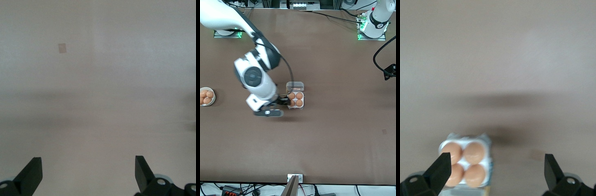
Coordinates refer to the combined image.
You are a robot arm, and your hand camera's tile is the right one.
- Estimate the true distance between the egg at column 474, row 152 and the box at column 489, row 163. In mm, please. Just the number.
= 44
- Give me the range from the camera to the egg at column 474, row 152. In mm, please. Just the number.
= 308
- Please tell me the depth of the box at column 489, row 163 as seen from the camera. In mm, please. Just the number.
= 325
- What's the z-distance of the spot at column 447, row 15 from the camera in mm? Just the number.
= 337
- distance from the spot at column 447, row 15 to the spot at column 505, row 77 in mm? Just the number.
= 178
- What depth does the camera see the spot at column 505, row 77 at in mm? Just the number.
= 328
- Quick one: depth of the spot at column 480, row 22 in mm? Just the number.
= 326
